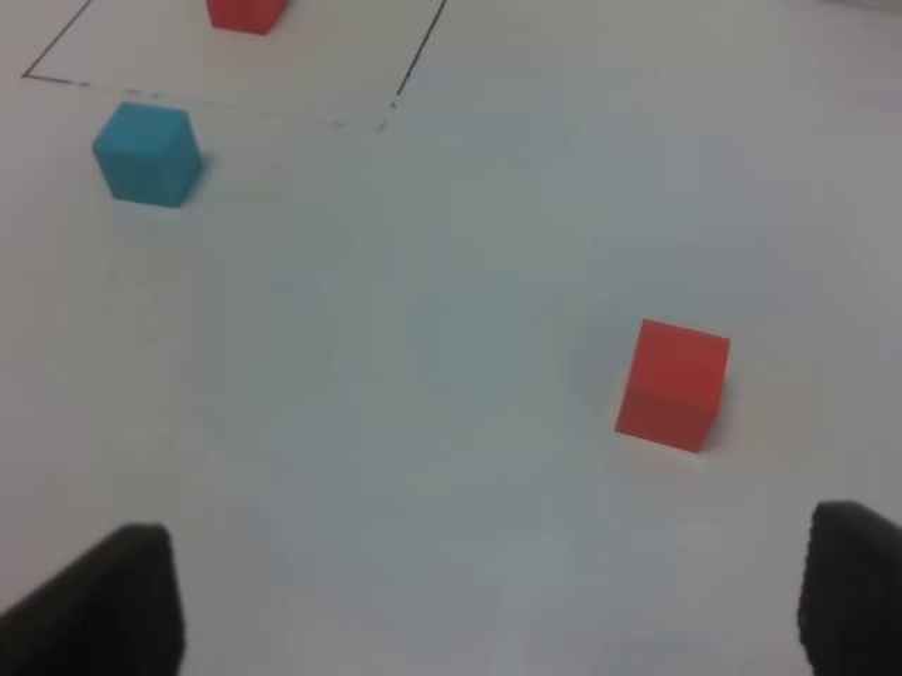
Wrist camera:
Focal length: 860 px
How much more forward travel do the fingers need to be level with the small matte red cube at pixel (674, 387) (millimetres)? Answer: 246 millimetres.
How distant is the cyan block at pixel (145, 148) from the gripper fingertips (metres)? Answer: 0.43 metres.
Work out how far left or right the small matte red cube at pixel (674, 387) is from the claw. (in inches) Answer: 4 inches right.
